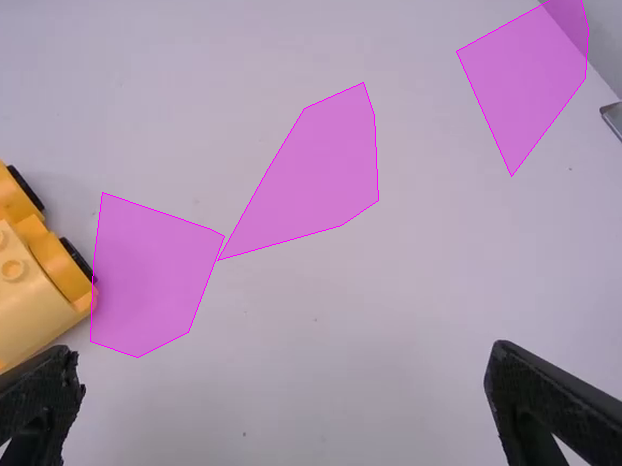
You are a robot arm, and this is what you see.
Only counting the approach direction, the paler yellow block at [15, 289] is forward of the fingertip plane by 66 millimetres.
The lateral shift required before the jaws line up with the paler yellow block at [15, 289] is 106 millimetres to the left.
